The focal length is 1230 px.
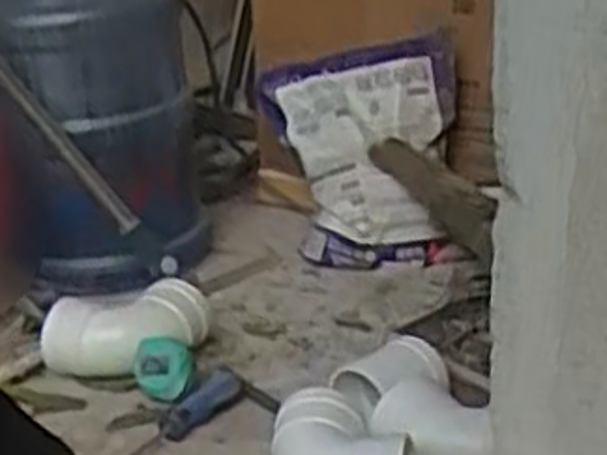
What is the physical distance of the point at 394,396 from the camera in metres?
1.108

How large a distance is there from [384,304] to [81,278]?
14.44 inches

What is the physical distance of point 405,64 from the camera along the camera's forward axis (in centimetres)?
150.7

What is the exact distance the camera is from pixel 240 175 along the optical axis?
1770mm

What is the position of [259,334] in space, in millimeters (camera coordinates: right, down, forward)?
(-50, 121, 1386)

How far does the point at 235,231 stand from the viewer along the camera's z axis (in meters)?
1.659

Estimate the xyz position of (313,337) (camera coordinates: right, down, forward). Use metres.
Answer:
(0.012, 0.125, 1.379)

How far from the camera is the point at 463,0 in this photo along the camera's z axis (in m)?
1.505

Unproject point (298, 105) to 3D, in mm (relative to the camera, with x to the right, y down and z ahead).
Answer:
(-5, -152, 1562)

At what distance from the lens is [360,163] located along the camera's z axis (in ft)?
4.877

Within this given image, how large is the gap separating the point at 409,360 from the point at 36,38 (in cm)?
53.1

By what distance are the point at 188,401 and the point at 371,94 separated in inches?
18.84

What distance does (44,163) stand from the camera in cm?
143.1

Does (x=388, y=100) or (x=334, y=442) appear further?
(x=388, y=100)

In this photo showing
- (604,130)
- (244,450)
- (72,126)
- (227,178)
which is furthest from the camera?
(227,178)

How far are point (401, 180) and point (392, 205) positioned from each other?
0.049 meters

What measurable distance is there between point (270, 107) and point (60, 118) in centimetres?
30.1

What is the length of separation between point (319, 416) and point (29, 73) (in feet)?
1.743

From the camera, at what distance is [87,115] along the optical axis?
1.423m

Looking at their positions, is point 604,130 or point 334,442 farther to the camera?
point 334,442

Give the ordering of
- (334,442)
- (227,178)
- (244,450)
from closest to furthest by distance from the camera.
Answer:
(334,442) < (244,450) < (227,178)

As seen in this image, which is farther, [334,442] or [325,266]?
[325,266]

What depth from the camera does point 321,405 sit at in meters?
1.096
